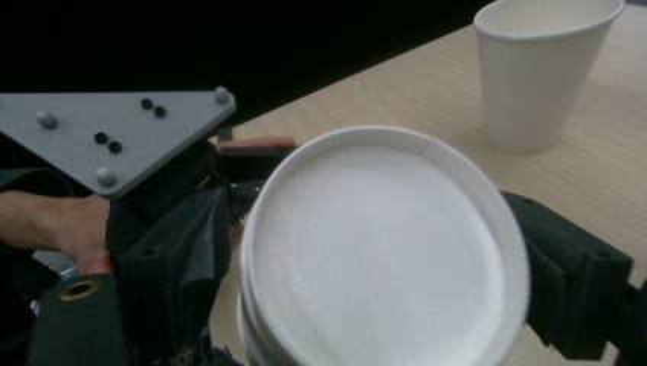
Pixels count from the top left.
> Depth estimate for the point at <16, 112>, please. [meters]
Around 0.116 m
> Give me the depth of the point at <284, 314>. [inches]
Around 2.7 in
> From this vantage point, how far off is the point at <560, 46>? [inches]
Around 8.4 in
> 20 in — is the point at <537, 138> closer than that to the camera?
Yes
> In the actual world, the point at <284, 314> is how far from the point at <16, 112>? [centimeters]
Around 12.3 cm
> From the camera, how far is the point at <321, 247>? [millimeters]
Around 79 mm
